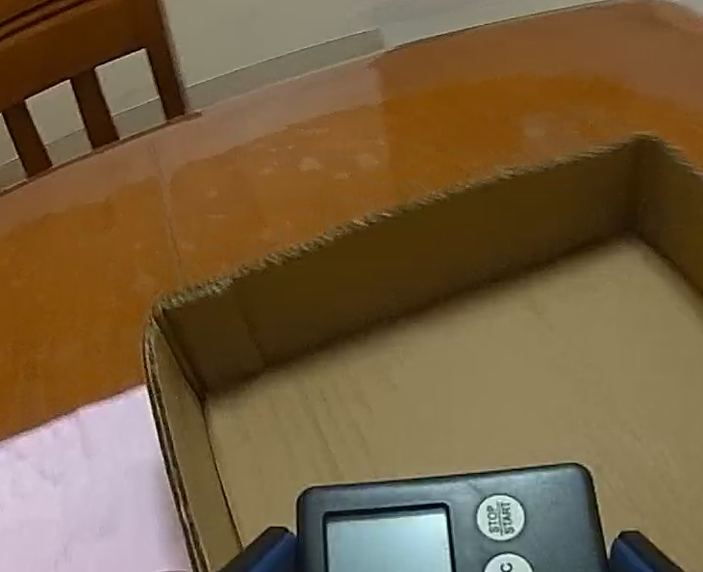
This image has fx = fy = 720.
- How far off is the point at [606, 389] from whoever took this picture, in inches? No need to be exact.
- Roughly 12 inches
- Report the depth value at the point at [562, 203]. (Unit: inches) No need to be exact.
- Roughly 13 inches
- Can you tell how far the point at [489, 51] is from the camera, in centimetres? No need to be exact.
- Roughly 54 centimetres
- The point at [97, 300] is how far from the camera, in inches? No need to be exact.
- Roughly 16 inches
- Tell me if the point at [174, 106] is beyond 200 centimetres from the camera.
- No
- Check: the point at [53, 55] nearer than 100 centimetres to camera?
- Yes
